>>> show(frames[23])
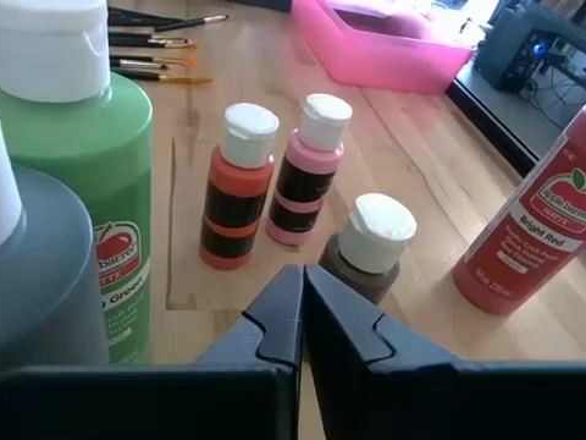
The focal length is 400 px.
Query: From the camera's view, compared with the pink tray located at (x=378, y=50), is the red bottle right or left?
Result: right
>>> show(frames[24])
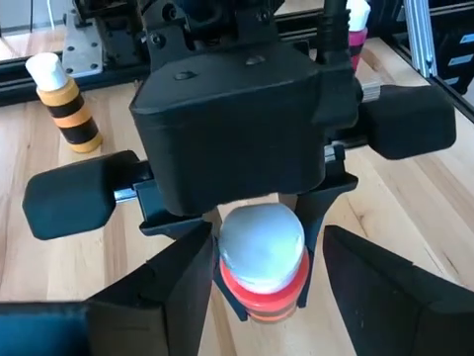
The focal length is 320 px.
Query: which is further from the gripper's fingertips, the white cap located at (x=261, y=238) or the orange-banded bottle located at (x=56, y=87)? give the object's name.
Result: orange-banded bottle
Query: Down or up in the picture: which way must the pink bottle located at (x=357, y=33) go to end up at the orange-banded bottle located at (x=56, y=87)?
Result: down
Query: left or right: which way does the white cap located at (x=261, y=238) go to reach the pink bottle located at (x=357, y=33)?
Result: right
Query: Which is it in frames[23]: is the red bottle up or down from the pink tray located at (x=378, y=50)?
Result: down
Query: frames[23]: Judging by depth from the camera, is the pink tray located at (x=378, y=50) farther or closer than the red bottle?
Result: farther
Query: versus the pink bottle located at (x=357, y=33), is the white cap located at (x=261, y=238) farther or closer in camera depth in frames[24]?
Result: closer
